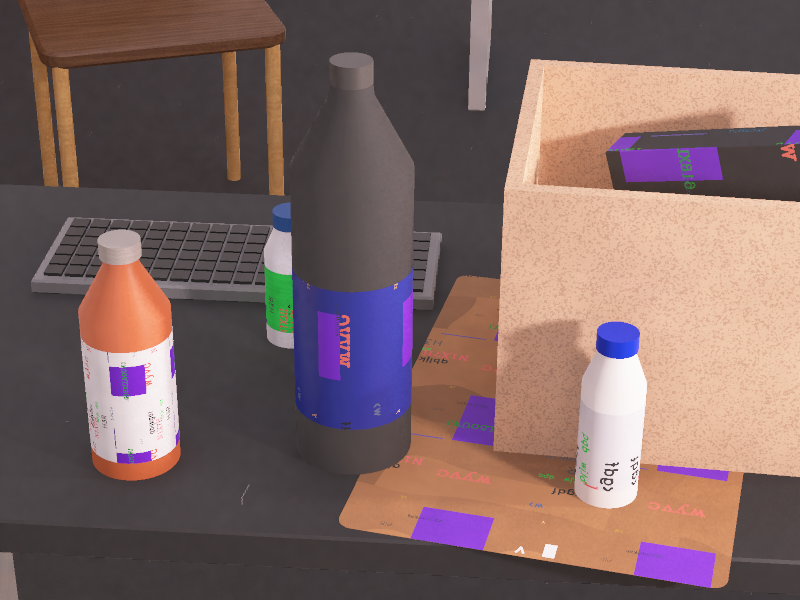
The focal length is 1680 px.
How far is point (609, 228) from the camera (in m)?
1.178
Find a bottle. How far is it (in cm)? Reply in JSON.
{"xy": [352, 279], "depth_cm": 117.2}
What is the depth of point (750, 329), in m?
1.200
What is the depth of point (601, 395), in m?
1.174
